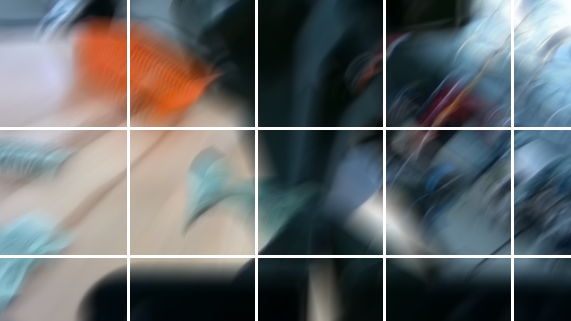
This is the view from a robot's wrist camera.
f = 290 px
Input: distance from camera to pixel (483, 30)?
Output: 4.23 m
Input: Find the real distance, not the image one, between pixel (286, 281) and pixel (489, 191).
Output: 3.01 m
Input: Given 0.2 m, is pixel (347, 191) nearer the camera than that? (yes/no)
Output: no
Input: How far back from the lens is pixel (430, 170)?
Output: 4.46 m
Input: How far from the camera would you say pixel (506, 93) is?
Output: 4.56 m
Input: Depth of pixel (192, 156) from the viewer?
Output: 0.37 m
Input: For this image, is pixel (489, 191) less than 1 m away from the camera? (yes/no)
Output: no
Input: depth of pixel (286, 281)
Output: 0.03 m
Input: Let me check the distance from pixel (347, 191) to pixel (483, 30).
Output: 5.16 m
